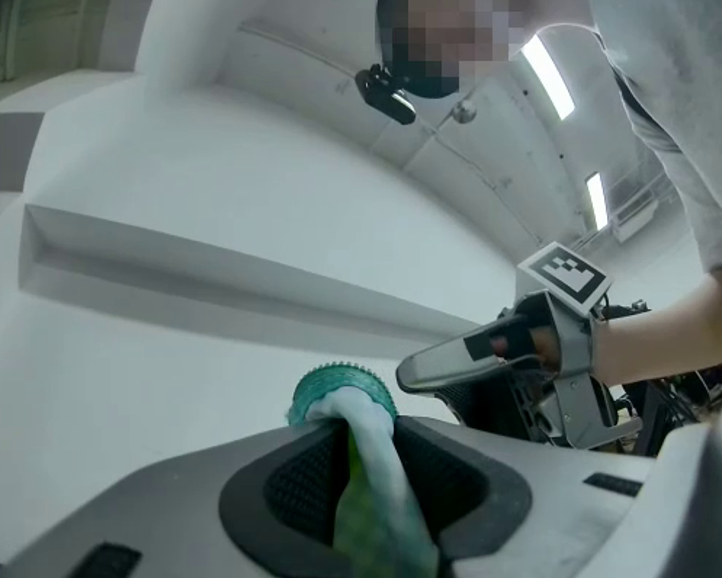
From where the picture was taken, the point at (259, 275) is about 56 cm away.
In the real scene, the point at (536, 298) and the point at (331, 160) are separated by 130 cm, point to point.
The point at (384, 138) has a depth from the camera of 173 cm.
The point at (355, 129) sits 166 cm from the camera.
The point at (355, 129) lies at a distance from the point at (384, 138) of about 26 cm.
